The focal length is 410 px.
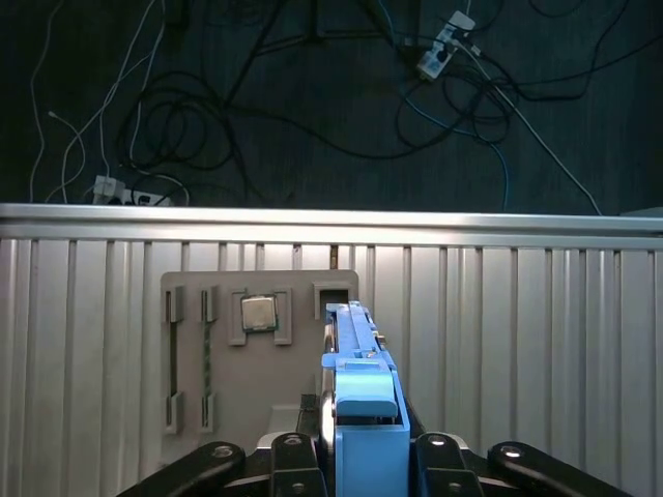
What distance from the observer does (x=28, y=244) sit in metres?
0.43

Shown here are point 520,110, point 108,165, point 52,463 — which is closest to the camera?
point 52,463

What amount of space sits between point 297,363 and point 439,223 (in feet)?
0.70

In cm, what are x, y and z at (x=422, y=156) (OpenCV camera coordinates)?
(29.2, -31.2, 131.9)

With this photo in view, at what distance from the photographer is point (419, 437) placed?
0.12 m

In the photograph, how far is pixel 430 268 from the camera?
44.8 cm

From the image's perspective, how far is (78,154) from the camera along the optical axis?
49.42 inches

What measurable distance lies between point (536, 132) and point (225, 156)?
1.01 metres

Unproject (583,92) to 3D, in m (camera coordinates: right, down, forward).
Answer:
(0.842, -0.539, 1.354)

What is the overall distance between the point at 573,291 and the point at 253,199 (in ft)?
3.25

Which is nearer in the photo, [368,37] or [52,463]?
[52,463]

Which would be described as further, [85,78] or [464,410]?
[85,78]

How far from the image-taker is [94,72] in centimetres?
127.1

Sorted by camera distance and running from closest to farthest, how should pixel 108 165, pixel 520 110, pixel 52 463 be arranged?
1. pixel 52 463
2. pixel 108 165
3. pixel 520 110

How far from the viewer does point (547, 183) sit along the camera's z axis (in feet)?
4.41

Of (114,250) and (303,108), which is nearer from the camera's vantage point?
(114,250)

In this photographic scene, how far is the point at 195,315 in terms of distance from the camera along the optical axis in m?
0.42

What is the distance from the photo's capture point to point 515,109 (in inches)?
52.81

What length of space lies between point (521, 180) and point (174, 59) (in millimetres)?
1180

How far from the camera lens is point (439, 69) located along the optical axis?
1.31 m

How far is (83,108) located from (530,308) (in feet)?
4.54

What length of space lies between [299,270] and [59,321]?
0.846ft

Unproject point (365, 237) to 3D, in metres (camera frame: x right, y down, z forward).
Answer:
(0.036, -0.018, 0.446)
